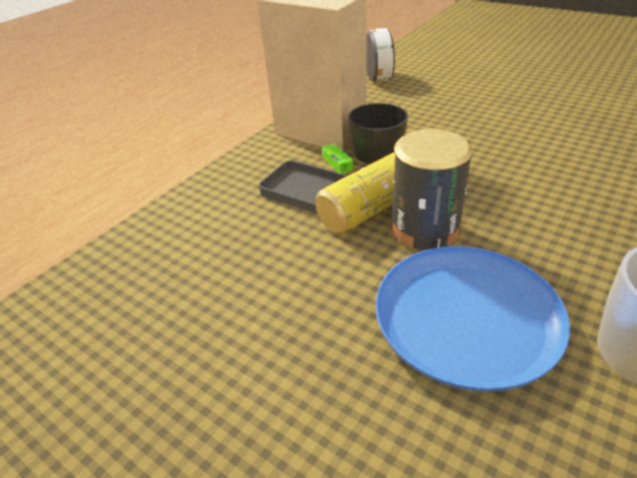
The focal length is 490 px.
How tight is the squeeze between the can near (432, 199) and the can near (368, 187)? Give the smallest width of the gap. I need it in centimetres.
0.9 cm
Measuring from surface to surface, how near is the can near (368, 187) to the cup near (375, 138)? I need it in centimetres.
3.1 cm
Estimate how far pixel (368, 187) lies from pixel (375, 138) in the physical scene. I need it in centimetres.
11.6 cm
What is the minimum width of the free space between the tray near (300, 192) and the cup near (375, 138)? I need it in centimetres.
5.1 cm
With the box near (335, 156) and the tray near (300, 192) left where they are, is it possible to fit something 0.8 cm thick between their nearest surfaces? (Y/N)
Y
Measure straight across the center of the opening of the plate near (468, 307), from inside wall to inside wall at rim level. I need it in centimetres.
16.3 cm
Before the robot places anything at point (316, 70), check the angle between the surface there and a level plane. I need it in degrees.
90°
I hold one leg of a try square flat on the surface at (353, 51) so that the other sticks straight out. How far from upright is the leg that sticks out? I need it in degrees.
90°
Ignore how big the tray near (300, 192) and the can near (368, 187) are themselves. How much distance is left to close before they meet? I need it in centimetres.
0.9 cm
